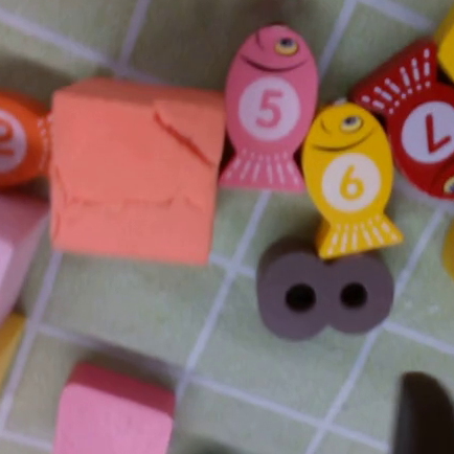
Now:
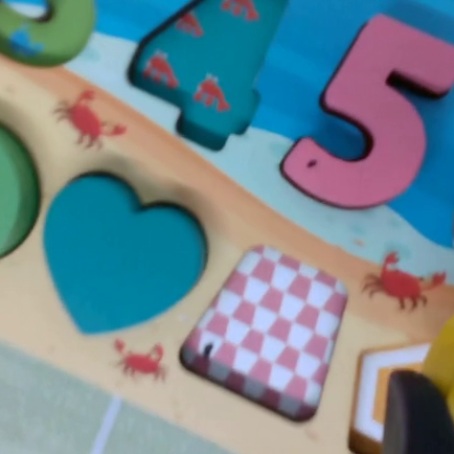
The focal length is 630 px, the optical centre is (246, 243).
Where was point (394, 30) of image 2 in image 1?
out of view
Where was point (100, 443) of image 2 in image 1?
out of view
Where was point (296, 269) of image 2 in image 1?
out of view
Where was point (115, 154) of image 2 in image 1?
out of view
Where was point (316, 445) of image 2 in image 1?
out of view
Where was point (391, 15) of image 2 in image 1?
out of view
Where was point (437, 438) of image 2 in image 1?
on the gripper
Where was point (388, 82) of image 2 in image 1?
out of view
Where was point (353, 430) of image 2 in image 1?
out of view
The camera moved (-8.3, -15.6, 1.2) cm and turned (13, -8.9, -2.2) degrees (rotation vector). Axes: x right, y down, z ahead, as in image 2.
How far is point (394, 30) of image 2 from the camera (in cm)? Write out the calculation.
Match in image 1: out of view, so can't triangulate
Depth by eye ≈ 12.8 cm
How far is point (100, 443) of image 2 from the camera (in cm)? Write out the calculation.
Match in image 1: out of view, so can't triangulate
Depth by eye ≈ 15.7 cm
